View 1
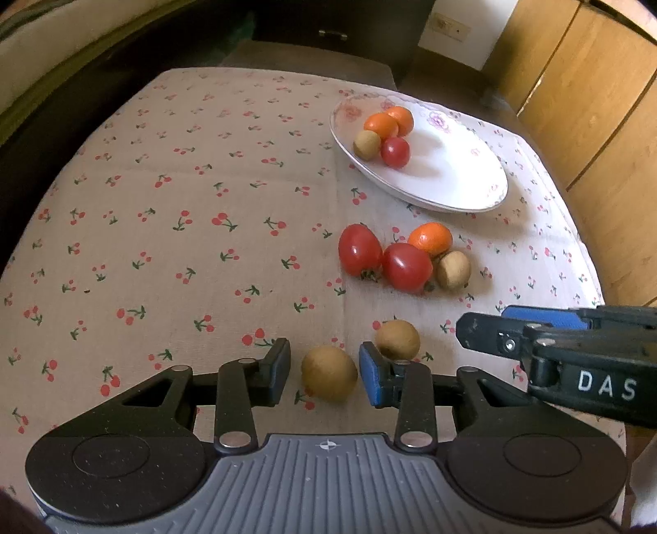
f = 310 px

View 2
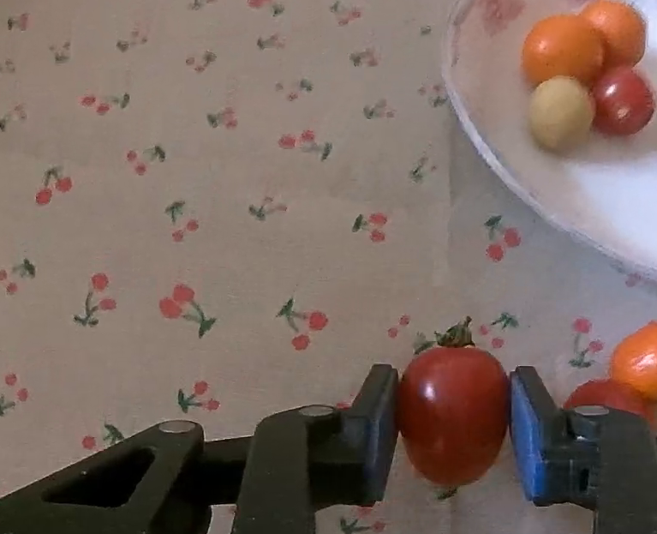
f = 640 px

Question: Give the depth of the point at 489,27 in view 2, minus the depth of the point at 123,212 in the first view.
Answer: 59 mm

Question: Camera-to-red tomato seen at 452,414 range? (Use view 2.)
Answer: around 142 mm

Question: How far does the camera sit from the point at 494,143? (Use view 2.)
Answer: around 224 mm

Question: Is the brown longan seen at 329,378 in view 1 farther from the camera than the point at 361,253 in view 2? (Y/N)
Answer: N

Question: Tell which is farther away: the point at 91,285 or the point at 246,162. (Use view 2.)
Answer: the point at 246,162

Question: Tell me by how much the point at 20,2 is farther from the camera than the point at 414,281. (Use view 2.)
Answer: around 52 mm

